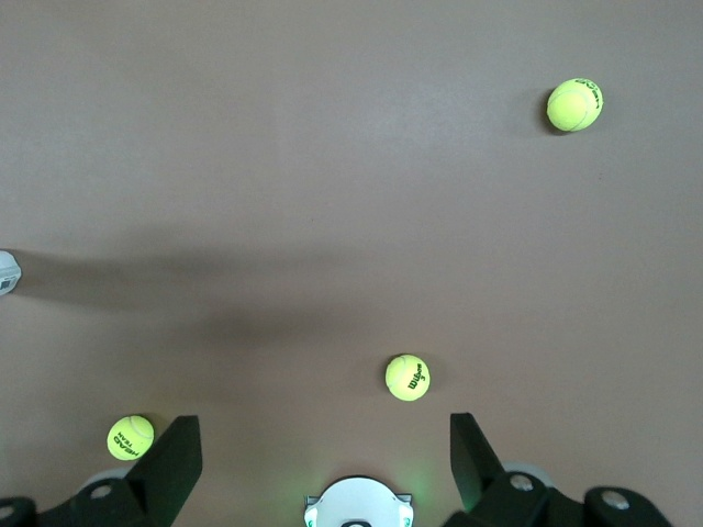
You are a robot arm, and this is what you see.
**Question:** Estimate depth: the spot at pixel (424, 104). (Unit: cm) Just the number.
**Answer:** 60.6

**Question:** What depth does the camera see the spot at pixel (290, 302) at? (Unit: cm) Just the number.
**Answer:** 67.2

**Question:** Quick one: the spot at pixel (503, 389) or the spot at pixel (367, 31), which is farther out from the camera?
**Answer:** spot at pixel (503, 389)

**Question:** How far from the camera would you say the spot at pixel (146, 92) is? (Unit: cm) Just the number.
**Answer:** 61.1

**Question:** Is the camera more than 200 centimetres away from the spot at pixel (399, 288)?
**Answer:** No.

